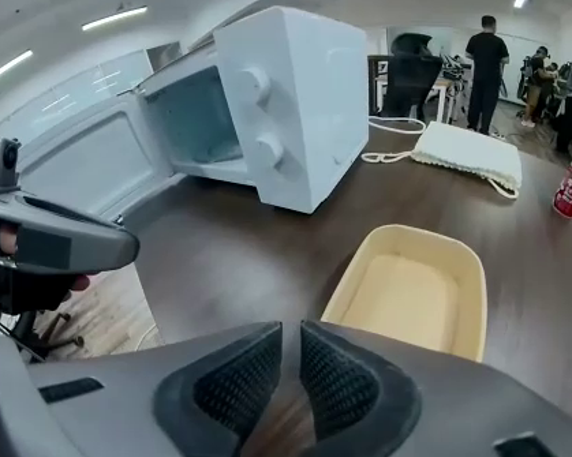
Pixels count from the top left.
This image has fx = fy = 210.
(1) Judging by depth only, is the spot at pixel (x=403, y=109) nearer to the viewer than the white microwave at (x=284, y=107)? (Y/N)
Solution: N
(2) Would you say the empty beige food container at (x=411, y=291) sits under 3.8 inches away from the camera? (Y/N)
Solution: N
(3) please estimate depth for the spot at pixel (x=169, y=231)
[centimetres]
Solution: Looks like 34.1 centimetres.
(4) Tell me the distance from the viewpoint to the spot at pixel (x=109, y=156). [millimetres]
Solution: 367 millimetres, roughly.
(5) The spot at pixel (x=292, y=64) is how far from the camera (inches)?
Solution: It's roughly 6.2 inches from the lens.
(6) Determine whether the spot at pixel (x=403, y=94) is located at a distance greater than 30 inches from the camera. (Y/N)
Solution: Y
